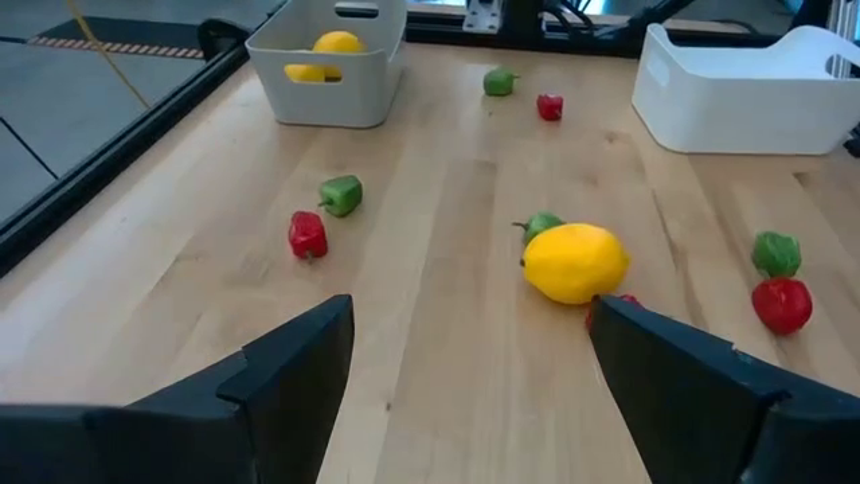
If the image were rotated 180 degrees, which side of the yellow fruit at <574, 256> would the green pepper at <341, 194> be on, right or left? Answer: right
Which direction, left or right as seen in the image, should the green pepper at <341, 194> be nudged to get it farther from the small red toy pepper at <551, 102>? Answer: left
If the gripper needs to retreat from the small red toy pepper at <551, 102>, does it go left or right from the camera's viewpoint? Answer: left
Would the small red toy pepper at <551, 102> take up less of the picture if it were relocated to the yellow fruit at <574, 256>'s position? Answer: no
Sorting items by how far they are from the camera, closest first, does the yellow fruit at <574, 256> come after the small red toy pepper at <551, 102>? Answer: no
